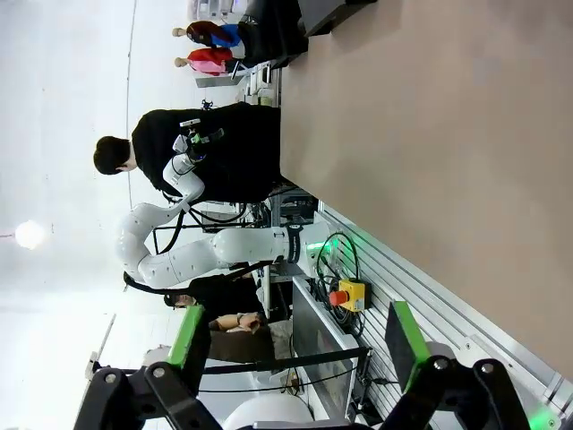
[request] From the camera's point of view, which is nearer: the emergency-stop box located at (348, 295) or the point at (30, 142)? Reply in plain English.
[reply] The emergency-stop box located at (348, 295) is closer.
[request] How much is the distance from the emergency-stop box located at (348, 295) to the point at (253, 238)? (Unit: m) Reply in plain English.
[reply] They're about 0.35m apart.
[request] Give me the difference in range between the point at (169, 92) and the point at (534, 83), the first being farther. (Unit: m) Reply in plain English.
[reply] Something like 3.64m.
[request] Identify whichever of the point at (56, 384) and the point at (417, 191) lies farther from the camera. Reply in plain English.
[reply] Looks like the point at (56, 384).
